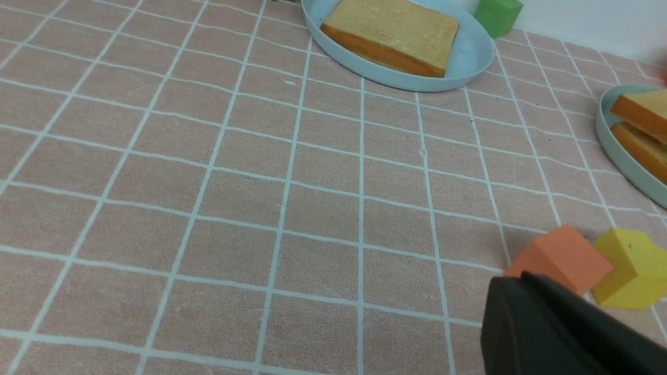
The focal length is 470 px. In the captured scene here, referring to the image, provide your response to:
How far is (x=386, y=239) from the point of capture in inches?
11.62

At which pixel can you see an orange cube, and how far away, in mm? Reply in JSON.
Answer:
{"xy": [560, 258], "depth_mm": 265}

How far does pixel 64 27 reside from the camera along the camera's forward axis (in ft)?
1.214

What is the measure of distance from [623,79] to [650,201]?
0.710 ft

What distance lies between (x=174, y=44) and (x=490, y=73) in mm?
314

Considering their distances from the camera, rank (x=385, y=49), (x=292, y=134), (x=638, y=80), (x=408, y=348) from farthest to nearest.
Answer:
(x=638, y=80) → (x=385, y=49) → (x=292, y=134) → (x=408, y=348)

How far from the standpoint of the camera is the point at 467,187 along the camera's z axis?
0.355m

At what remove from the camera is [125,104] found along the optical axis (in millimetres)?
324

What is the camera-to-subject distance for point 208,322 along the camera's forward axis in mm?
226

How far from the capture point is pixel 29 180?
0.259 metres

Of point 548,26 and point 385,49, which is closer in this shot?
point 385,49

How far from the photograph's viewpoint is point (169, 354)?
0.692 ft

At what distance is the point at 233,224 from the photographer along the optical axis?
10.72 inches

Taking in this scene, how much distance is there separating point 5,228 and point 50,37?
0.189 metres

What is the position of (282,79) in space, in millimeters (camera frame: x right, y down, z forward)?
(-46, -96, 396)

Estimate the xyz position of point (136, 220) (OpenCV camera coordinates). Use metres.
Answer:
(-0.109, 0.015, 0.258)

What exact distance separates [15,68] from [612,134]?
474mm
